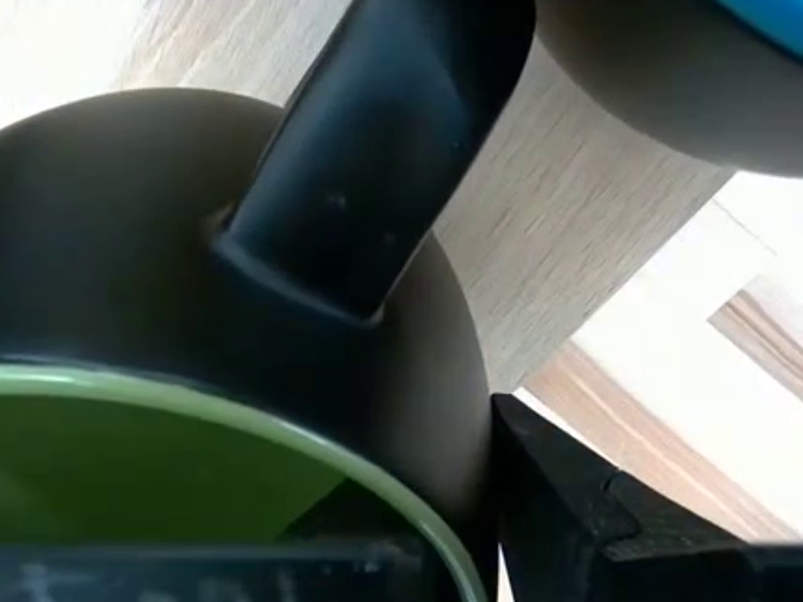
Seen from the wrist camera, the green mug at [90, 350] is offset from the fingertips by 40 millimetres to the left.
